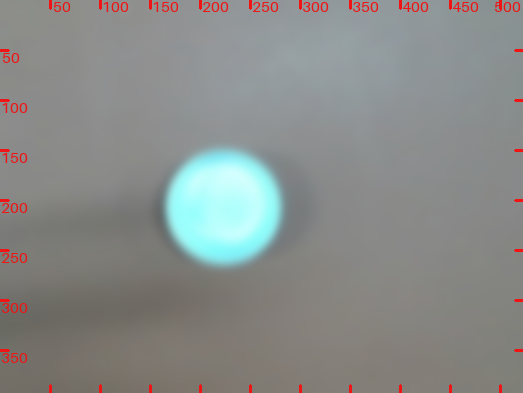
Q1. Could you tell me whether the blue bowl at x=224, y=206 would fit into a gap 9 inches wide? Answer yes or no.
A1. yes

